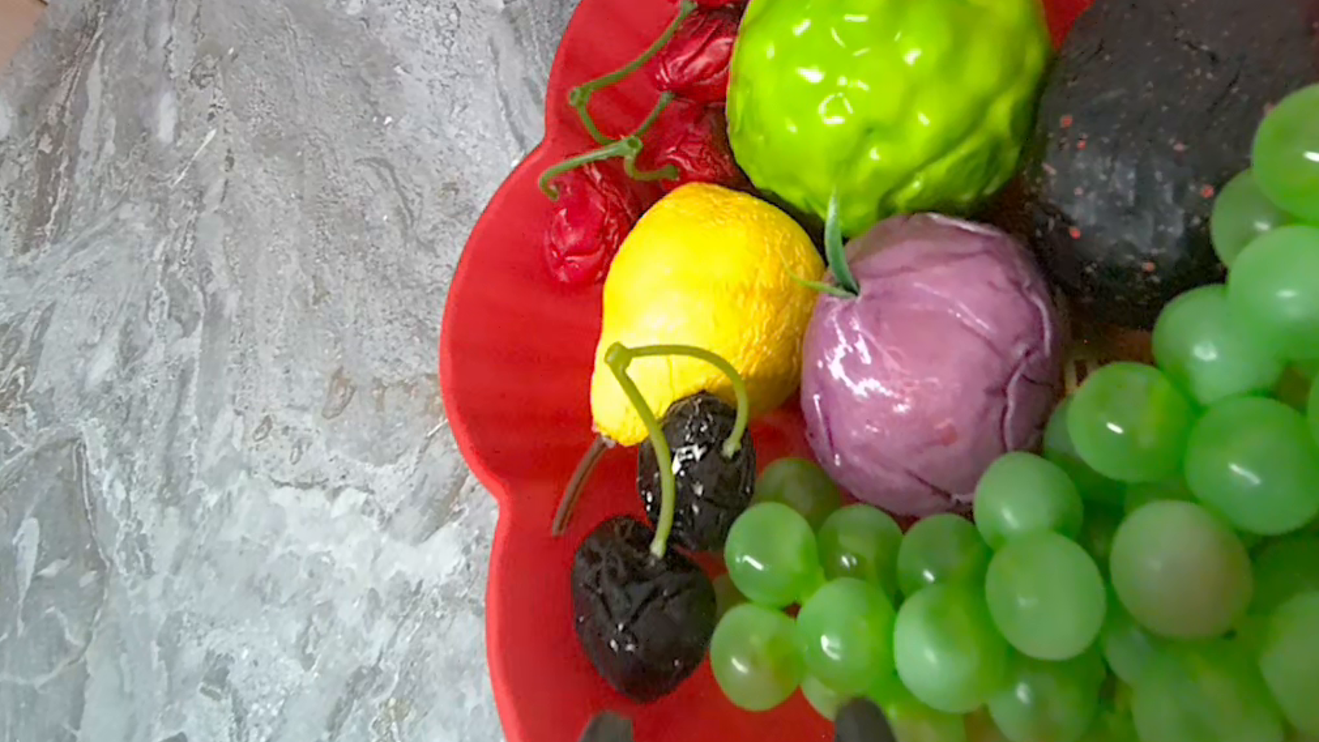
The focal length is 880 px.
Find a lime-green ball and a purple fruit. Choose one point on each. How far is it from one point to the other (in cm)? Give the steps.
Lime-green ball: pixel (884, 56), depth ≈ 16.7 cm
Purple fruit: pixel (927, 383), depth ≈ 15.9 cm
Offset in the image plane ≈ 5.8 cm
Depth offset = 16.7 - 15.9 = 0.8 cm
Total distance = sqrt(offset in the image plane^2 + depth offset^2) = sqrt(5.8^2 + 0.8^2) = 5.9 cm
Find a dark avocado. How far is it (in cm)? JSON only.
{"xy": [1185, 98], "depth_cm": 15.5}
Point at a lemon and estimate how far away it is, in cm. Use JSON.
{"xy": [701, 288], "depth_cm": 18.7}
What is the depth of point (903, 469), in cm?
16.4
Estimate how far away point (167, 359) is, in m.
0.338
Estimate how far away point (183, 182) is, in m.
0.380
